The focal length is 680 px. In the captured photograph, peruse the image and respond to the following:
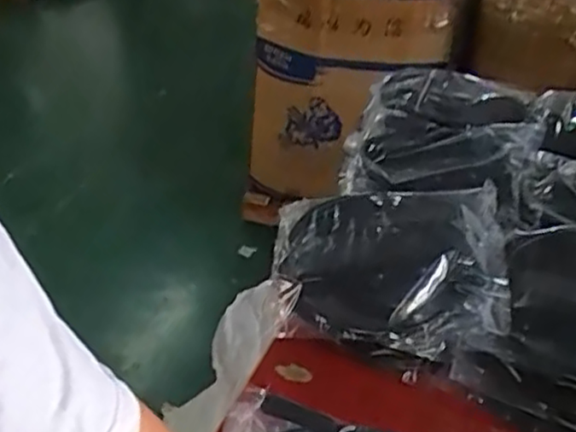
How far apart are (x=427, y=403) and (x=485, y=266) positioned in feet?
0.586

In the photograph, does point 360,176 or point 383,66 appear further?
point 383,66

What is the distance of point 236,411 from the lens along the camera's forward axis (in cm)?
72.8

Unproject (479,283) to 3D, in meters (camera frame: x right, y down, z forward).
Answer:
(0.219, 0.078, 0.797)

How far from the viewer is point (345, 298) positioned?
0.824 m

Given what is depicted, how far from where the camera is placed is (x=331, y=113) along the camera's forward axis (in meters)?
2.018

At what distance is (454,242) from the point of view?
2.865ft

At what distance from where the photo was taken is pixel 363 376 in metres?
0.821

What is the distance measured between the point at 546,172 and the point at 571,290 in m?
0.273

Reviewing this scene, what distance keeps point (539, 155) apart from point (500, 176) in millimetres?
102

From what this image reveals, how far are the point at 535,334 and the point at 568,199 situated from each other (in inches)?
12.36

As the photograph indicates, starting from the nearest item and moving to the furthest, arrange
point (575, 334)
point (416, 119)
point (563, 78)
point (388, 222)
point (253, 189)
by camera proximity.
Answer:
1. point (575, 334)
2. point (388, 222)
3. point (416, 119)
4. point (563, 78)
5. point (253, 189)

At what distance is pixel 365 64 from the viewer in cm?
191.1

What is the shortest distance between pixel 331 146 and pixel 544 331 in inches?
52.90

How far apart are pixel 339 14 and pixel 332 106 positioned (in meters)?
0.268

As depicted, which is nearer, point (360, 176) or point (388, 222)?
point (388, 222)

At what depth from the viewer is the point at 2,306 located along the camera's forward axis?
0.916 feet

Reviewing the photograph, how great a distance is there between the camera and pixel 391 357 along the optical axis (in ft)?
2.674

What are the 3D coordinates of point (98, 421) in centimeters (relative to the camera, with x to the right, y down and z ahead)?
(-9.1, 9.9, 32.4)

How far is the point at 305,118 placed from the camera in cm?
209.2

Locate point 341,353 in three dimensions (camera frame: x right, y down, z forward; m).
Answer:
(0.065, 0.166, 0.830)

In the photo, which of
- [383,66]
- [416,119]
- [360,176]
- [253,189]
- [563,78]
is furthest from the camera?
[253,189]

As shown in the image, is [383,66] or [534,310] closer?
[534,310]
